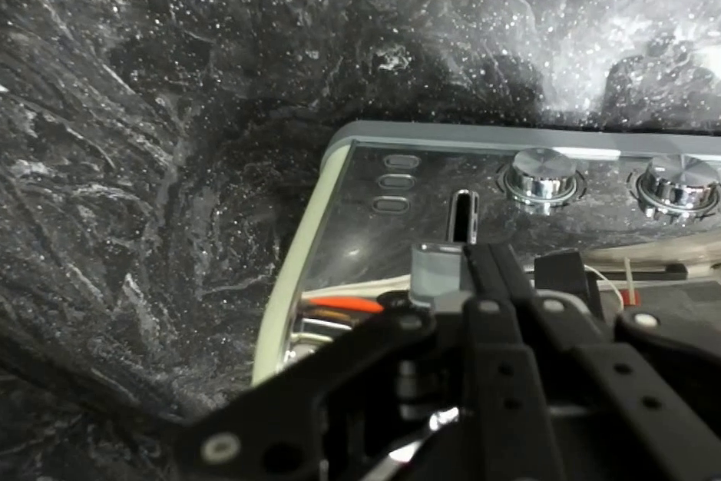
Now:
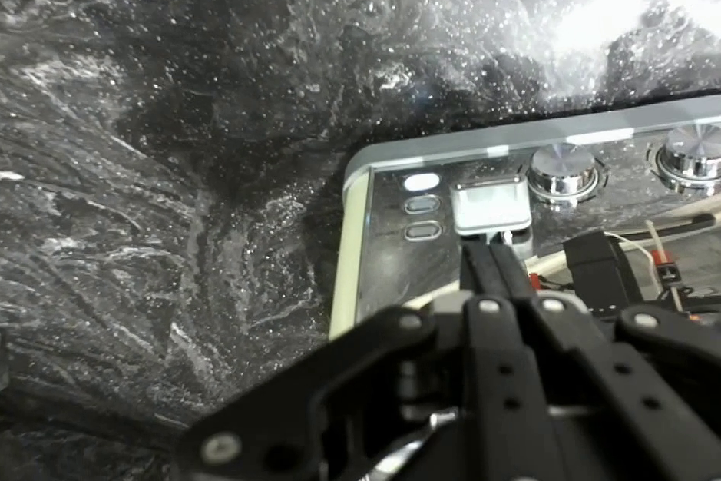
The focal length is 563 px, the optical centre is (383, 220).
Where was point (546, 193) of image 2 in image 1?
[522, 193]
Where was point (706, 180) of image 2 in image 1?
[683, 209]
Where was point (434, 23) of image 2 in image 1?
[442, 11]
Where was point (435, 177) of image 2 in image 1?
[416, 160]
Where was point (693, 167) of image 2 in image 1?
[672, 194]
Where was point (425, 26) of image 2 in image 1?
[433, 13]
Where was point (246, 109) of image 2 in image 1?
[242, 63]
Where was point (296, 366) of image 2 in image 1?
on the gripper
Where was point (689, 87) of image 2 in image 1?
[681, 125]
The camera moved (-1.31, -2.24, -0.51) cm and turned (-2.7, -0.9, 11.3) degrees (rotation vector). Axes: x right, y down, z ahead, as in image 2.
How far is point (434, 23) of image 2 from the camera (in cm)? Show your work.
Match in image 1: (442, 11)
Lens distortion: small
Without the rotation = (442, 11) rotated by (2.7, 0.9, -11.3) degrees = (406, -28)
Shift in y = -28 - 23 = -51 px
Pixels from centre = -28 - 220 = -248 px
Depth = (focal length * move down - pixels from centre * move ahead) / shift = (563 * (-2.24) - (-248) * (-0.51)) / (-51) = (-1261.12 - 126.48) / (-51) = -1387.6 / (-51) = 27.2 cm
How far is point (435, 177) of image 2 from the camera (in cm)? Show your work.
Match in image 1: (416, 160)
Lens distortion: small
Without the rotation = (416, 160) rotated by (2.7, 0.9, -11.3) degrees = (410, 127)
Shift in y = 127 - 177 = -50 px
Pixels from centre = 127 - 220 = -93 px
Depth = (focal length * move down - pixels from centre * move ahead) / shift = (563 * (-2.24) - (-93) * (-0.51)) / (-50) = (-1261.12 - 47.43) / (-50) = -1308.55 / (-50) = 26.2 cm
